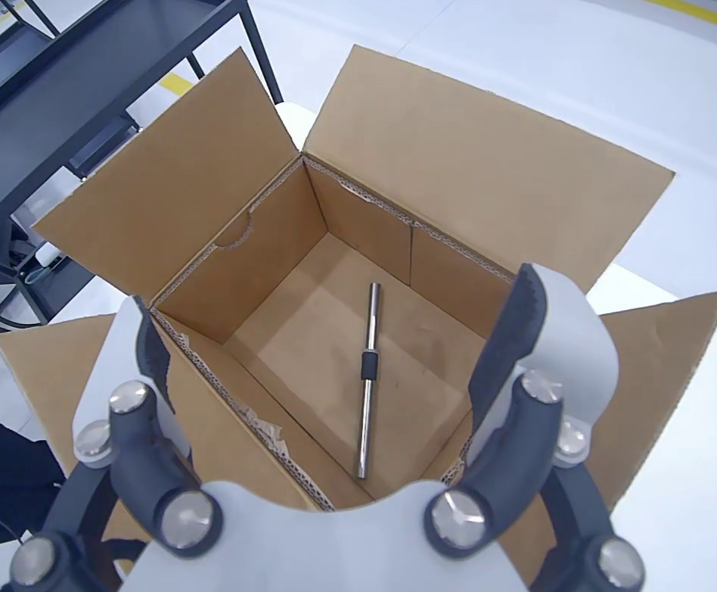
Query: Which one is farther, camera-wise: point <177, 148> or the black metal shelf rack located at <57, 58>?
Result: The black metal shelf rack located at <57, 58> lies farther out.
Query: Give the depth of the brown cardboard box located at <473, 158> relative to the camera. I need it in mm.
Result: The depth is 301 millimeters.
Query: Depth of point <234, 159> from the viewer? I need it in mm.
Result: It's 338 millimeters away.
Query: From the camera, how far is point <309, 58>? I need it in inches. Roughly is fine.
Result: It's 64 inches away.
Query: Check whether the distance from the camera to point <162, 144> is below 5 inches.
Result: no
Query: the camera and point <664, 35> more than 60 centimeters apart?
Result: yes
